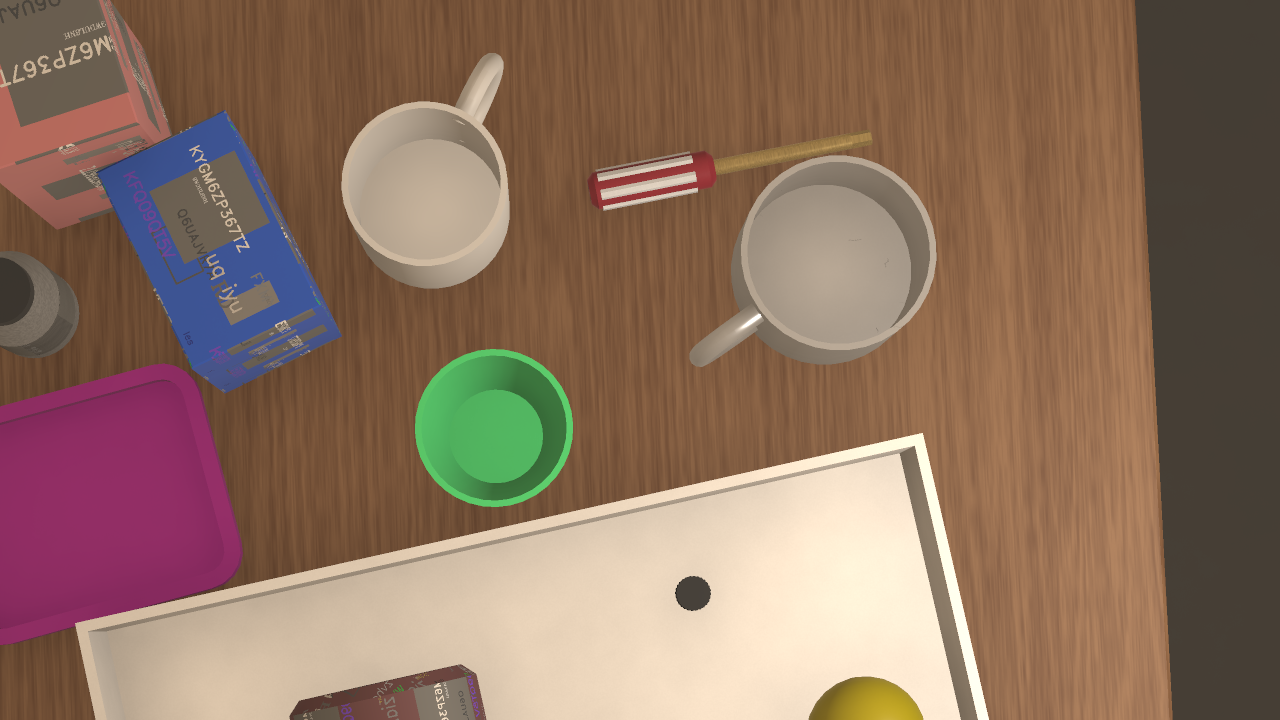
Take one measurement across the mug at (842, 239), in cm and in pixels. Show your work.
Actual size ≈ 10.1 cm
Edges: (794, 358), (874, 163)
Apparent size = √((874 - 794)² + (358 - 163)²) = 211 px
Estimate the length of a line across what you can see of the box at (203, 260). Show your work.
Actual size ≈ 6.5 cm
Edges: (152, 286), (285, 221)
Apparent size = √((285 - 152)² + (286 - 221)²) = 148 px
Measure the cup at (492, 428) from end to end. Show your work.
Actual size ≈ 7.3 cm
Edges: (438, 483), (549, 372)
Apparent size = √((549 - 438)² + (483 - 372)²) = 157 px
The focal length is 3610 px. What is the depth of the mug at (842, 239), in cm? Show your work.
Depth = focal length · actual size / apparent size = 3610 · 10.1 / 211 = 172.8 cm
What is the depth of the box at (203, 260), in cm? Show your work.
Depth = focal length · actual size / apparent size = 3610 · 6.5 / 148 = 158.5 cm
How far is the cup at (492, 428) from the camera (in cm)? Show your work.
Depth = focal length · actual size / apparent size = 3610 · 7.3 / 157 = 167.9 cm
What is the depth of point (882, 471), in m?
1.741
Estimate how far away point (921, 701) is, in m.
1.733
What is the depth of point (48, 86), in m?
1.528
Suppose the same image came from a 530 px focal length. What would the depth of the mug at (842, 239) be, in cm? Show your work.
Depth = focal length · actual size / apparent size = 530 · 10.1 / 211 = 25.4 cm
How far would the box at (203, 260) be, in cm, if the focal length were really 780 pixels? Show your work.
Depth = focal length · actual size / apparent size = 780 · 6.5 / 148 = 34.3 cm
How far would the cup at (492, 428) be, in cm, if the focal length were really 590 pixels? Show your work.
Depth = focal length · actual size / apparent size = 590 · 7.3 / 157 = 27.4 cm
